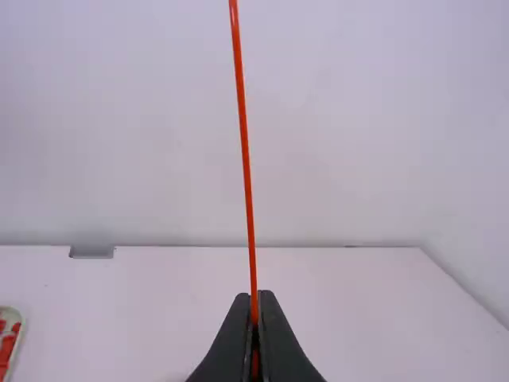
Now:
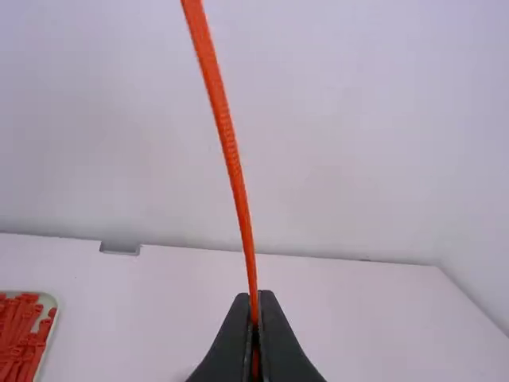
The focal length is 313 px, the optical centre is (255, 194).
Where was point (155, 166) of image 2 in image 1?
[124, 162]
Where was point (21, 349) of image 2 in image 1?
out of view
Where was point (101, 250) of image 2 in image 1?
[71, 255]
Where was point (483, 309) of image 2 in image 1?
[468, 288]
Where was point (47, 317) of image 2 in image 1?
[10, 333]
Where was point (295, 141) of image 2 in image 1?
[272, 128]
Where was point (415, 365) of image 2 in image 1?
[405, 350]
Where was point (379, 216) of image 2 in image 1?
[362, 201]
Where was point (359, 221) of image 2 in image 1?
[343, 208]
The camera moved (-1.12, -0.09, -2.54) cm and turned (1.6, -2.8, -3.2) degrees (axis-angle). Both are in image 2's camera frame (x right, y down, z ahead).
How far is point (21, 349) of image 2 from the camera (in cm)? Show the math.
In image 1: out of view, so can't triangulate
Depth by eye ~ 34.5 cm
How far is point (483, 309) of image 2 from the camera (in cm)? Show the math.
In image 1: (468, 288)
Lens distortion: small
With the camera's turn undone = (468, 288) rotated by (-1.6, 2.8, 3.2) degrees = (487, 314)
Parallax in y = 314 - 309 = 5 px, too small to triangulate
Depth by eye ~ 73.7 cm
